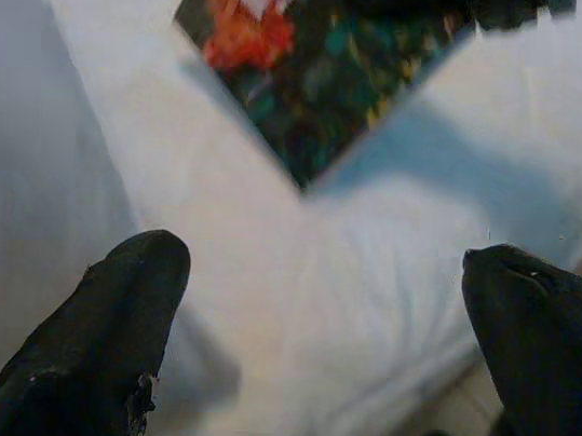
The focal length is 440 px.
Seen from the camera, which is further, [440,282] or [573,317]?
[440,282]

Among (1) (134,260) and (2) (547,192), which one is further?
(2) (547,192)

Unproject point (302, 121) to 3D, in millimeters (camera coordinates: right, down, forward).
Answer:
(8, -66, 303)

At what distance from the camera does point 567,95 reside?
1.386 ft

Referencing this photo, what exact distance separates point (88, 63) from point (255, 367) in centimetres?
31.4

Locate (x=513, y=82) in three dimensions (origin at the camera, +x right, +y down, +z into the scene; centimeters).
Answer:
(21.2, -12.9, 41.8)

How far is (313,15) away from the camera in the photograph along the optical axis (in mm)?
291

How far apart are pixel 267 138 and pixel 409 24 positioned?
0.123 m

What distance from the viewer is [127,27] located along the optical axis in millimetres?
438

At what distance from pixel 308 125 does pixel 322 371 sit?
16.3 cm

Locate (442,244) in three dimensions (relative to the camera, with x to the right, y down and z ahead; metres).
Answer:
(0.112, 0.020, 0.324)

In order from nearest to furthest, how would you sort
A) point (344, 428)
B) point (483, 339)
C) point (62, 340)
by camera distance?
point (62, 340) → point (483, 339) → point (344, 428)

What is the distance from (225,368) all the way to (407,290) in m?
0.137

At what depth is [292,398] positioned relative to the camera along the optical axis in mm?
266

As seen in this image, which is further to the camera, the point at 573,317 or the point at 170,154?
the point at 170,154

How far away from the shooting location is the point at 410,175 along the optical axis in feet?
1.126

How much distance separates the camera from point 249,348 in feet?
0.866

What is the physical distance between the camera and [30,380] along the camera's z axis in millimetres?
57

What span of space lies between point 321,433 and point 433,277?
0.132 m

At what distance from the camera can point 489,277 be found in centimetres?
9.2

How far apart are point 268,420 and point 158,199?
0.536 ft

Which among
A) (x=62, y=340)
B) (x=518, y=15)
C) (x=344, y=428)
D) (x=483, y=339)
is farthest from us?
(x=344, y=428)

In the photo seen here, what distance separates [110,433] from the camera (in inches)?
2.60
